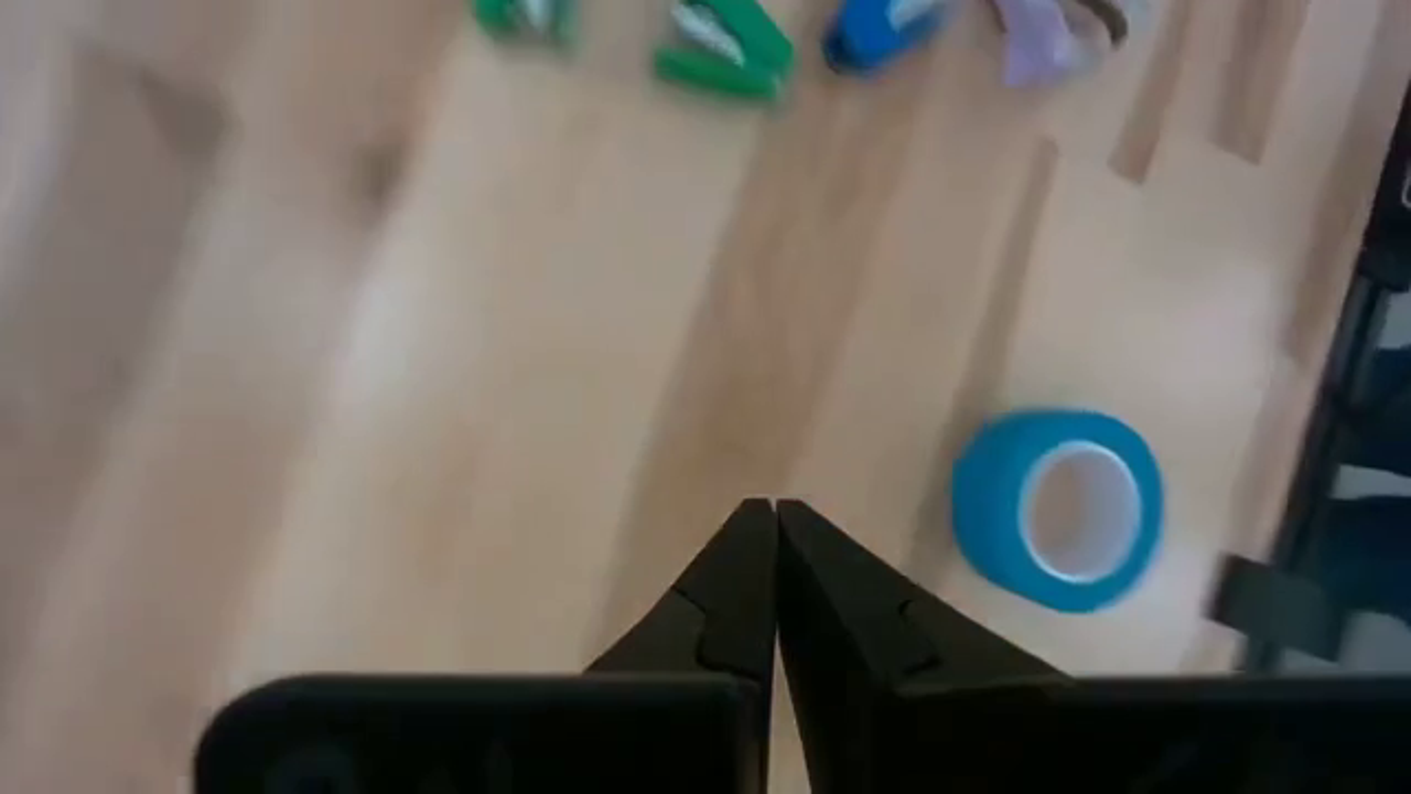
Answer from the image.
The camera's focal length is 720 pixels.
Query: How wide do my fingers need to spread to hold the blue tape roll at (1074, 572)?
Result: 63 millimetres
